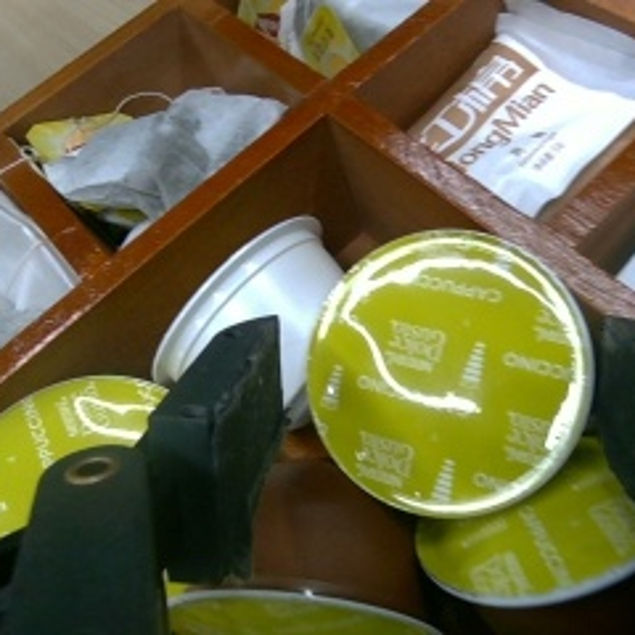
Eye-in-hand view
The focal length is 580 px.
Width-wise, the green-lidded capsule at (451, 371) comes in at 53 mm.
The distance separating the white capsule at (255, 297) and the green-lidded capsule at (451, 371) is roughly 42 mm.
